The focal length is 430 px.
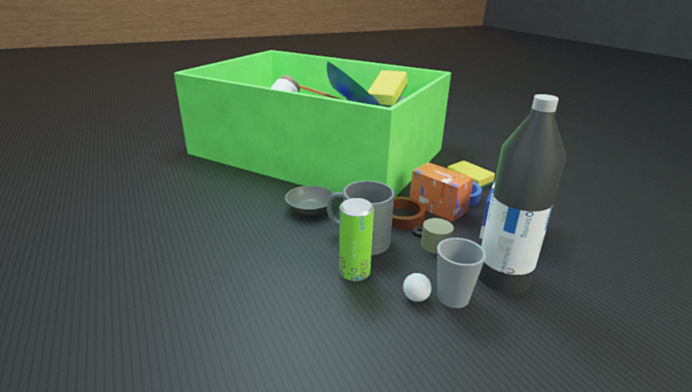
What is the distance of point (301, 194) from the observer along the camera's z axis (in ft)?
3.11

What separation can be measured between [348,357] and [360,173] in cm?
44.5

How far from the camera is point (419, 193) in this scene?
0.92 m

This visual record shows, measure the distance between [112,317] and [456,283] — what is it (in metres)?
0.51

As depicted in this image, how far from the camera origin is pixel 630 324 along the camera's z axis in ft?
2.09

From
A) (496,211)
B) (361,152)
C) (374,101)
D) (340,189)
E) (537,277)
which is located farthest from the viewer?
(374,101)

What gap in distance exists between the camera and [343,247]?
2.260ft

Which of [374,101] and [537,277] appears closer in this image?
[537,277]

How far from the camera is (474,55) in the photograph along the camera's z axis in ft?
8.65

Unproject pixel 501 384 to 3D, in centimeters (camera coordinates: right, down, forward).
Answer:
(19.8, 23.9, 54.1)

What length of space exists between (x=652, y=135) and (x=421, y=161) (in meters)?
0.85

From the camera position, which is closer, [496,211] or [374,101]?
[496,211]

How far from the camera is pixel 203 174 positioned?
42.04 inches

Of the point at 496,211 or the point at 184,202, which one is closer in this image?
the point at 496,211

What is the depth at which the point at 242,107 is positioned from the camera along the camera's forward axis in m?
1.01

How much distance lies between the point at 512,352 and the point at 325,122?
0.57m

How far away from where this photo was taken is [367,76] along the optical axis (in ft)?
4.11

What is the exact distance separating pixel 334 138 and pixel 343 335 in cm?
45.3

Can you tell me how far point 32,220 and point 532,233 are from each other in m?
0.95

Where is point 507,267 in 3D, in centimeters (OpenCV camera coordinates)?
(25.4, 11.3, 67.1)

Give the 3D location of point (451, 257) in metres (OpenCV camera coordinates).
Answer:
(0.169, 0.099, 0.681)

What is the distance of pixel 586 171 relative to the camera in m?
1.12

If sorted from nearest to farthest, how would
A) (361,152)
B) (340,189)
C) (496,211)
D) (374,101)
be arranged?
(496,211)
(361,152)
(340,189)
(374,101)
